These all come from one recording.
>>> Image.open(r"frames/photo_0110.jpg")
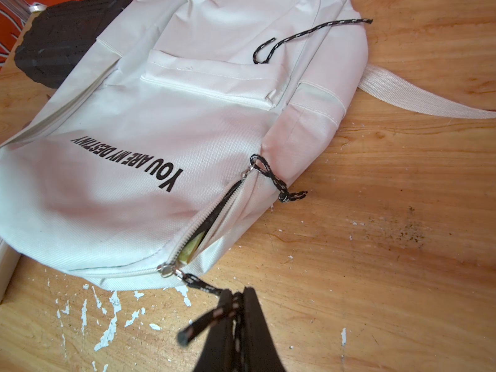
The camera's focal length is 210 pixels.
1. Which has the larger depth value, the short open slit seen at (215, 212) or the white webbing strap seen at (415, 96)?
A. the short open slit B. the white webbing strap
B
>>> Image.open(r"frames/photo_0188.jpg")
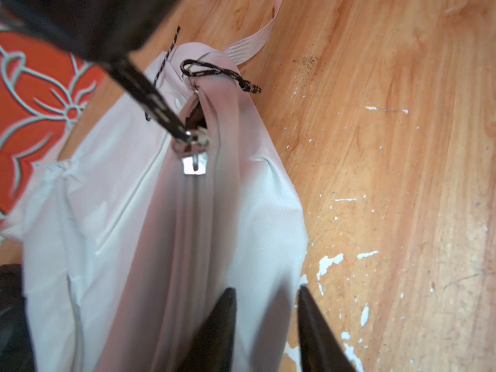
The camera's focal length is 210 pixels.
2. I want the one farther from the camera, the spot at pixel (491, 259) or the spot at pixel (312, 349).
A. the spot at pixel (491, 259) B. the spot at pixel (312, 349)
A
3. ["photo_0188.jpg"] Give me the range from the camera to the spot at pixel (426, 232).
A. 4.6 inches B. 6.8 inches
B
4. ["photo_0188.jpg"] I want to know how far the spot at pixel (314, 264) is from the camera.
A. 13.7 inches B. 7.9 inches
B
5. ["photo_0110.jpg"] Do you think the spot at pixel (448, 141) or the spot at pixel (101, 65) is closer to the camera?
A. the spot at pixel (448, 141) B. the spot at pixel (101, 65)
A
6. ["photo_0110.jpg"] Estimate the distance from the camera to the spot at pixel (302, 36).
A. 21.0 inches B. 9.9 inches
B
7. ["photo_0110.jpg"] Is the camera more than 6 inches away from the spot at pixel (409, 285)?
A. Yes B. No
A
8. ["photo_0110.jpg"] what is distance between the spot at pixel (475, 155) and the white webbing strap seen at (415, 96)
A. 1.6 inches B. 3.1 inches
B
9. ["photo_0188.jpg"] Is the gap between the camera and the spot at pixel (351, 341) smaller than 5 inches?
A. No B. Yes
A
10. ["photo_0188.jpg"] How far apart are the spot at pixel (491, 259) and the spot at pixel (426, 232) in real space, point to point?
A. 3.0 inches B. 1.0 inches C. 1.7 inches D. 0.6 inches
C
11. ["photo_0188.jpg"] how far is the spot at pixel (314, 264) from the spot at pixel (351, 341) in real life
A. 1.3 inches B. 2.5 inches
B
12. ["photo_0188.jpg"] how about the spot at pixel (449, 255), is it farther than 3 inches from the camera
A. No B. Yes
B
